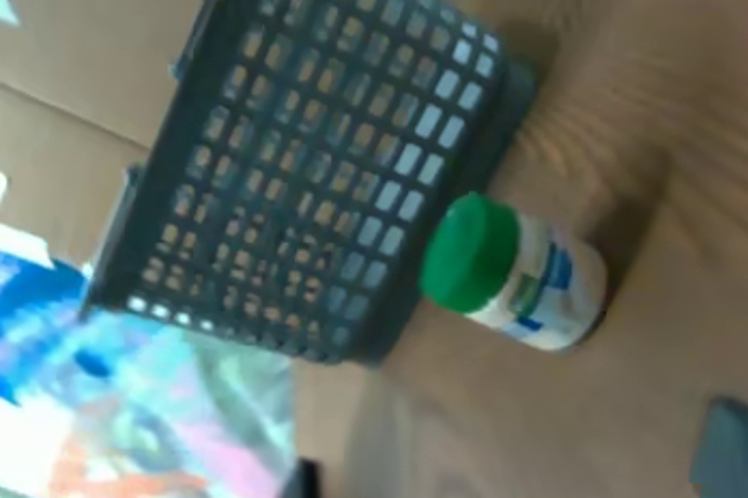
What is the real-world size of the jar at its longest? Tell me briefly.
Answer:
Approximately 0.100 m.
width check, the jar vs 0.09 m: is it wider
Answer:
No
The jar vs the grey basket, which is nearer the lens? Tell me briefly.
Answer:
Should be the jar.
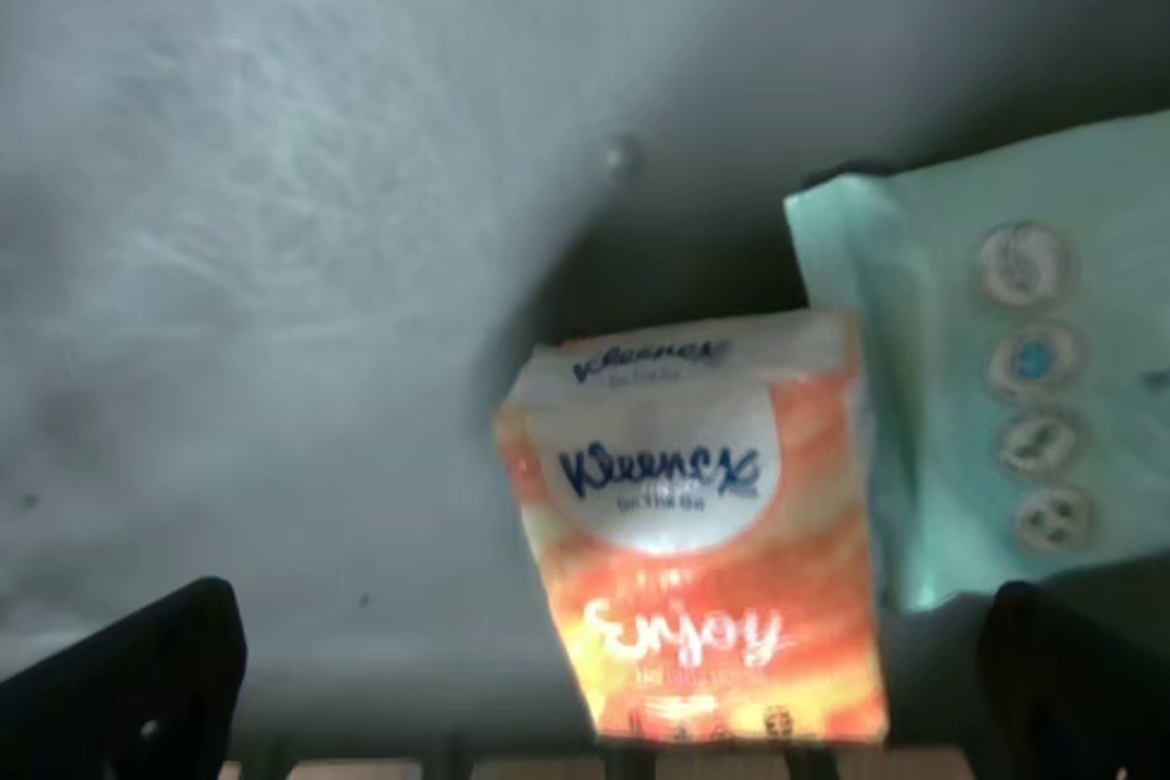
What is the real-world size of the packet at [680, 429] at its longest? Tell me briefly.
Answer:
Approximately 0.071 m.
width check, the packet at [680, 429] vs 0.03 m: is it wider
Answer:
Yes
